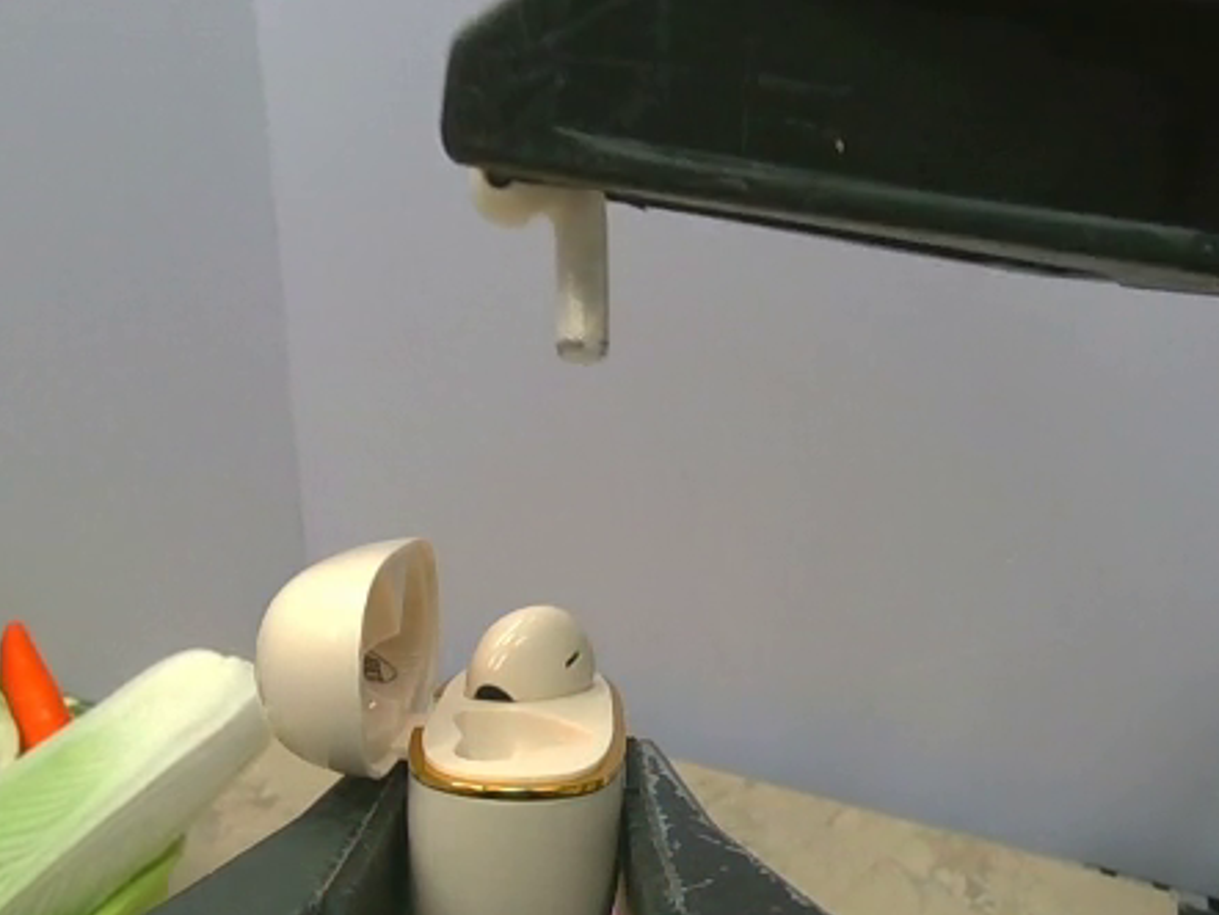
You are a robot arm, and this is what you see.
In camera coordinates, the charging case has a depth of 11 centimetres.
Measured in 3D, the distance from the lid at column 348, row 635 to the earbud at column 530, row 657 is 3 centimetres.
